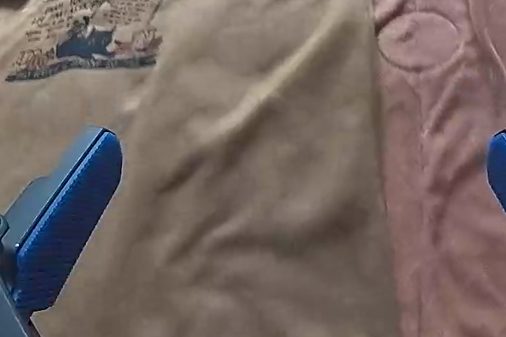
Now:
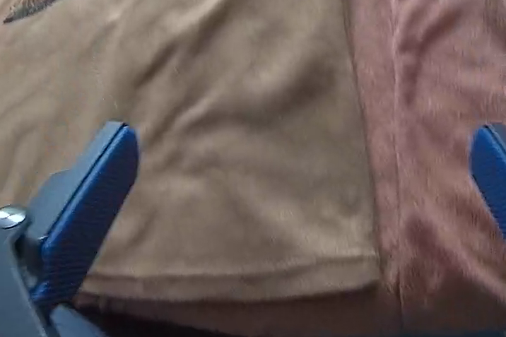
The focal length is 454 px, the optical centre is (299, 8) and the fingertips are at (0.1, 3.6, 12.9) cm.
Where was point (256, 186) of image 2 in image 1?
[288, 309]
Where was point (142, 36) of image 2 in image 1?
[164, 139]
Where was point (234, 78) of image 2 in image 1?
[264, 202]
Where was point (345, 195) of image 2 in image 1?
[374, 327]
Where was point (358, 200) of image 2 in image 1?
[386, 333]
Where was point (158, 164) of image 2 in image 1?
[187, 278]
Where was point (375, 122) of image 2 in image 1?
[402, 257]
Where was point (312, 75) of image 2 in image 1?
[344, 212]
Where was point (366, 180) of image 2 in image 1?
[392, 311]
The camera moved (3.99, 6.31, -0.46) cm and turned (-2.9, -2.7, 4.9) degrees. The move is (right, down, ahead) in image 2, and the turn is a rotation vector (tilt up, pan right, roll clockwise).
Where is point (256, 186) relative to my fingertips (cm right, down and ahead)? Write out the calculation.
Match in image 1: (288, 309)
Lens distortion: too large to triangulate
Depth: about 22.2 cm
Right of the camera: about -2.2 cm
Down from the camera: about 9.2 cm
Offset = (right, down, depth) - fingertips = (-2.2, 9.2, 22.2) - (0.1, 3.6, 12.9) = (-2.3, 5.6, 9.3) cm
If I closed now, would that point be between the fingertips? no
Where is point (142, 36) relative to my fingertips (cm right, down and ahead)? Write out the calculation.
Match in image 1: (164, 139)
Lens distortion: too large to triangulate
Depth: about 30.8 cm
Right of the camera: about -11.1 cm
Down from the camera: about 2.0 cm
Offset = (right, down, depth) - fingertips = (-11.1, 2.0, 30.8) - (0.1, 3.6, 12.9) = (-11.2, -1.6, 17.9) cm
If I closed now, would that point be between the fingertips? no
